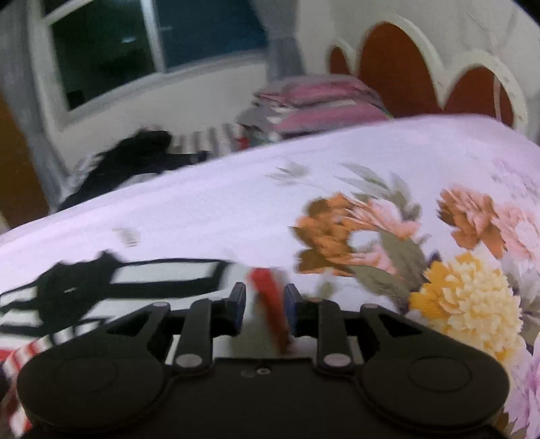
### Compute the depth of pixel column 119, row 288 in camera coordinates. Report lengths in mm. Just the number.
215

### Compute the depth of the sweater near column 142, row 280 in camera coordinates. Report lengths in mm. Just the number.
219

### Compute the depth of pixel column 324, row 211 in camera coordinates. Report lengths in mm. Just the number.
259

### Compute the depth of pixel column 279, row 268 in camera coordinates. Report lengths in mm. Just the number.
214

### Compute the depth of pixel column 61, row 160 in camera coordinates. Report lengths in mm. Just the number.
1397

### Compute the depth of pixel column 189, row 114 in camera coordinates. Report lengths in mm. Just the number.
1524

